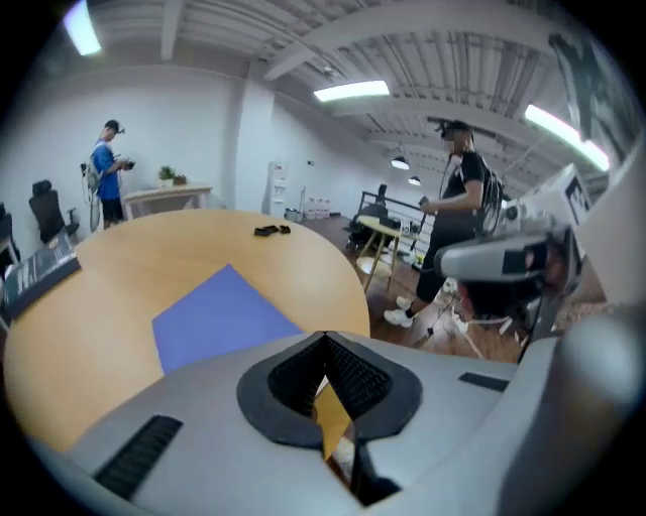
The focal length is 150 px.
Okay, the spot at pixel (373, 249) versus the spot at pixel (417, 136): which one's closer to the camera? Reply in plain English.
Between the spot at pixel (373, 249) and the spot at pixel (417, 136), the one that comes first in depth is the spot at pixel (373, 249).
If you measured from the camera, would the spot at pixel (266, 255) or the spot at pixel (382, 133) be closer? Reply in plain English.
In the comparison between the spot at pixel (266, 255) and the spot at pixel (382, 133), the closer to the camera is the spot at pixel (266, 255).
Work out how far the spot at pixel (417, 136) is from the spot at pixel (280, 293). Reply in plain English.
From the spot at pixel (417, 136) to the spot at pixel (280, 293) it is 5.28 m.
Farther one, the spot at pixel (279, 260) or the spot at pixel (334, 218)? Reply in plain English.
Of the two, the spot at pixel (279, 260) and the spot at pixel (334, 218), the farther is the spot at pixel (334, 218).
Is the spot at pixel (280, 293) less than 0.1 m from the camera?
No.
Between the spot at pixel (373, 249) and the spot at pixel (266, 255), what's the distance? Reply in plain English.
Going straight from the spot at pixel (373, 249) to the spot at pixel (266, 255) covers 2.60 m.
